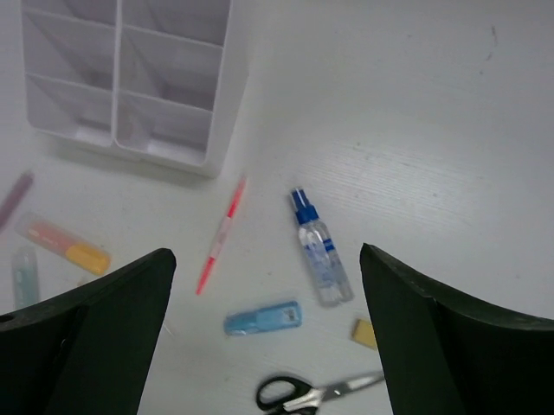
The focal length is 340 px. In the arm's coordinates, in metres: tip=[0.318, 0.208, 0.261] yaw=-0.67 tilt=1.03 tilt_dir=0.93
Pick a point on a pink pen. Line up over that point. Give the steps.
Pink pen: pixel (226, 224)
Where the gripper would land: (286, 260)
Offset right in the picture ≈ -0.067 m
Offset up in the picture ≈ 0.041 m
Picture right, in the arm's axes = (cos(yaw), sin(yaw)) = (cos(-0.67), sin(-0.67)) = (0.784, -0.621)
Picture up, in the arm's axes = (-sin(yaw), cos(yaw)) = (0.621, 0.784)
Move = offset right × picture right + offset up × picture up = -0.067 × (0.784, -0.621) + 0.041 × (0.621, 0.784) = (-0.027, 0.074) m
New position = tip + move = (0.318, 0.208) + (-0.027, 0.074) = (0.291, 0.282) m
Distance to move = √((-0.027)² + 0.074²) = 0.079 m
Lined up before moving (within 0.02 m)? 0.079 ≥ 0.02, so no
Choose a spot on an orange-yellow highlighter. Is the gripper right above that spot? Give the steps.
Orange-yellow highlighter: pixel (35, 228)
Where the gripper would land: (286, 260)
Offset right in the picture ≈ -0.288 m
Offset up in the picture ≈ 0.038 m
Picture right, in the arm's axes = (cos(yaw), sin(yaw)) = (cos(-0.67), sin(-0.67)) = (0.784, -0.621)
Picture up, in the arm's axes = (-sin(yaw), cos(yaw)) = (0.621, 0.784)
Move = offset right × picture right + offset up × picture up = -0.288 × (0.784, -0.621) + 0.038 × (0.621, 0.784) = (-0.202, 0.209) m
New position = tip + move = (0.318, 0.208) + (-0.202, 0.209) = (0.116, 0.417) m
Distance to move = √((-0.202)² + 0.209²) = 0.291 m
Lined up (within 0.02 m)? 0.291 ≥ 0.02, so no
